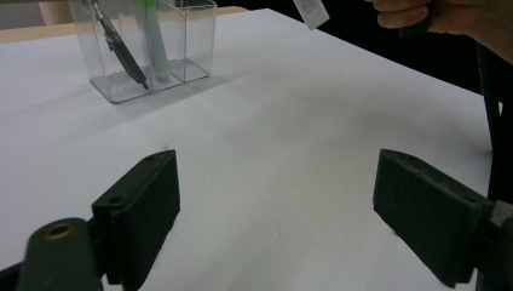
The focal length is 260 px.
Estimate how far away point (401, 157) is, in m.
0.089
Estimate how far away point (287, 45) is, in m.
0.469
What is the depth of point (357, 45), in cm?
62.1
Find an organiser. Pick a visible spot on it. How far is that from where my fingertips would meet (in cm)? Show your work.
Where the fingertips would meet: at (278, 163), depth ≈ 11.4 cm
Organiser: at (147, 38), depth ≈ 24.2 cm
Ahead = object depth − fingertip depth = 24.2 − 11.4 = 12.8 cm
Right of the fingertips ≈ -11.1 cm
Down from the fingertips ≈ -10.7 cm
Distance = √(ahead² + right² + down²) = √(12.8² + (-11.1)² + (-10.7)²) = 20.0 cm
